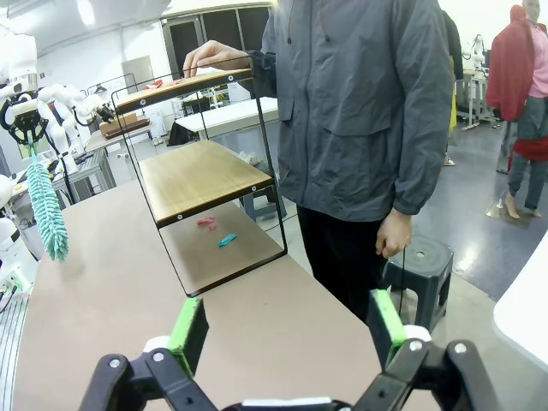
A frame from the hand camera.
(1) Measure the spot at pixel (117,74) to the spot at pixel (61,73), straight line. (Unit: m) Digits only.
Solution: 1.18
(2) Find the distance between the spot at pixel (398,213) and the spot at pixel (304,321). (Unit: m) Digits only.
Solution: 0.29
(3) The spot at pixel (16,167): more than 2m from the lens or not? Write 1 for yes and 0 for no.
Solution: 1
